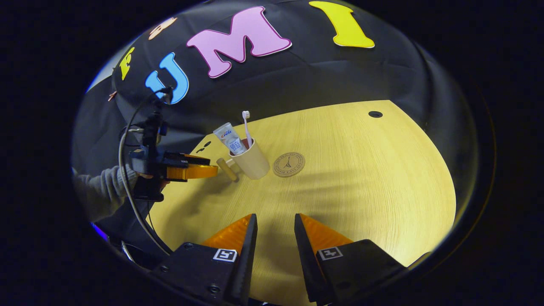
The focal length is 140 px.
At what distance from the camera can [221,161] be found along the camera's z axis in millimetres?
327

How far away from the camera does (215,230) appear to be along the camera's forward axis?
275mm

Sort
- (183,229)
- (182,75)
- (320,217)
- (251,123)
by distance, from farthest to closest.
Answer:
(251,123) > (182,75) > (183,229) > (320,217)

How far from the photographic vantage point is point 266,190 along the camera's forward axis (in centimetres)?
32.2

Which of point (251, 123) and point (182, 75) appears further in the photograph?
point (251, 123)

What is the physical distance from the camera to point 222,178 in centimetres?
43.2

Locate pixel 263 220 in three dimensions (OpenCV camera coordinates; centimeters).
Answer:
(-1.9, 15.1, 25.8)

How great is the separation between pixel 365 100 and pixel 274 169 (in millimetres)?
507

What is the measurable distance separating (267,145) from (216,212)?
0.29m

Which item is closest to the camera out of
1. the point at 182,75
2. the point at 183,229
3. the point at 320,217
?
the point at 320,217

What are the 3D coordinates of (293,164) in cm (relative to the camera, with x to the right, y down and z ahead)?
(5.5, 2.2, 35.1)

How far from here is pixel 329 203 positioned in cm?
23.0

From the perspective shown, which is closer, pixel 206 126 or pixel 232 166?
pixel 232 166

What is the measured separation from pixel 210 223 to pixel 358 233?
0.34 metres

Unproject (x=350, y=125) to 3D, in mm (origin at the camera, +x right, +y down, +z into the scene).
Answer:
(249, -113, 375)

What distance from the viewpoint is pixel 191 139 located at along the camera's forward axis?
846 mm

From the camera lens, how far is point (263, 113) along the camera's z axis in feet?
2.03

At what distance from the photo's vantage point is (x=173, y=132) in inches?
30.32

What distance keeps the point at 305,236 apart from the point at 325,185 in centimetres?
18.6

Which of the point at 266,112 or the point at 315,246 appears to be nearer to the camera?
the point at 315,246

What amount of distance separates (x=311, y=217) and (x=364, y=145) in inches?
9.53

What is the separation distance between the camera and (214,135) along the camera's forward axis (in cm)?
81.1

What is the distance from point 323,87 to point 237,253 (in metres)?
0.58
